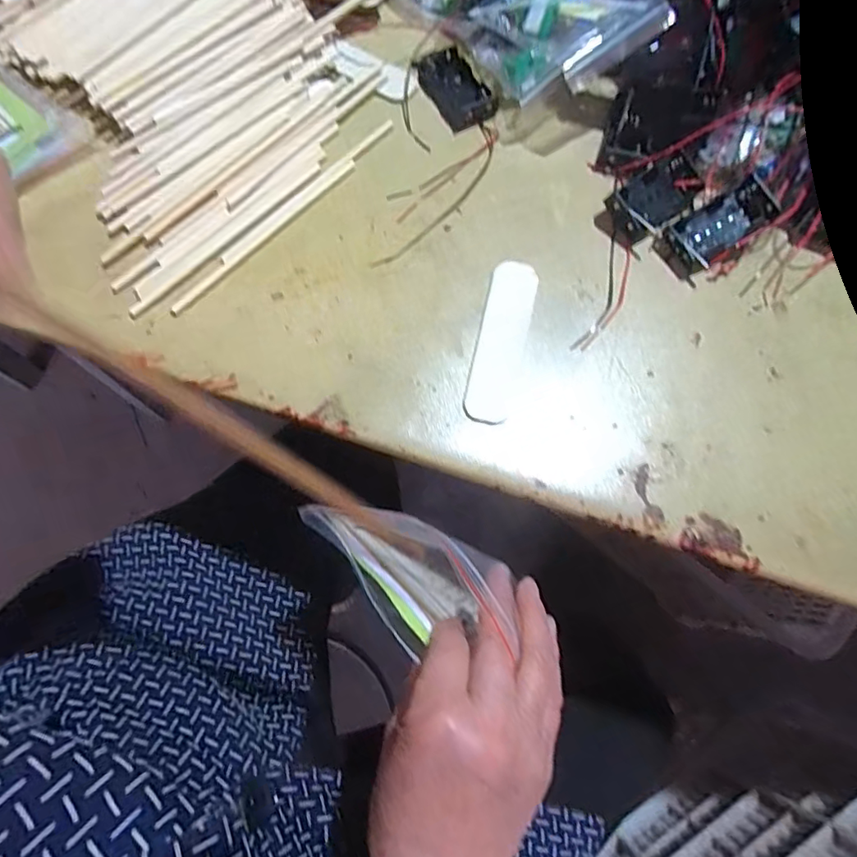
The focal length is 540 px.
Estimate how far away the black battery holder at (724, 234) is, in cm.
33.0
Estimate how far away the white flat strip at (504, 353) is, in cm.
31.6
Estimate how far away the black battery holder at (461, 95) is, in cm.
37.4
